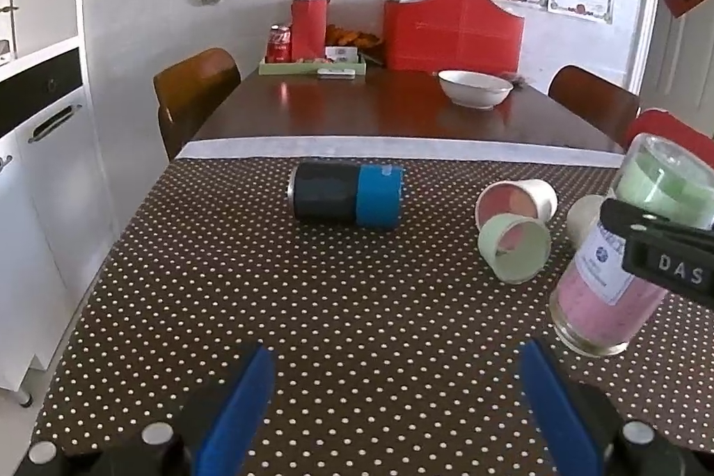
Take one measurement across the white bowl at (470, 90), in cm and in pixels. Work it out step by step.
Actual size: about 15.3 cm
Opposite edges: (441, 84), (508, 96)
Size in the image = sqrt((508 - 441)^2 + (96 - 84)^2) = 68 px
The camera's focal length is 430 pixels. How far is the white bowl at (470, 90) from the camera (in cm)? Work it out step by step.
Depth = focal length * actual size / size in the image = 430 * 15.3 / 68 = 96.8 cm
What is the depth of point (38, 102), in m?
0.95
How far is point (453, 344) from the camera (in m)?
0.34
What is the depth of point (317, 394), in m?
0.29
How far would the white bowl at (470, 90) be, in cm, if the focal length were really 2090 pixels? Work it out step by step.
Depth = focal length * actual size / size in the image = 2090 * 15.3 / 68 = 470.2 cm
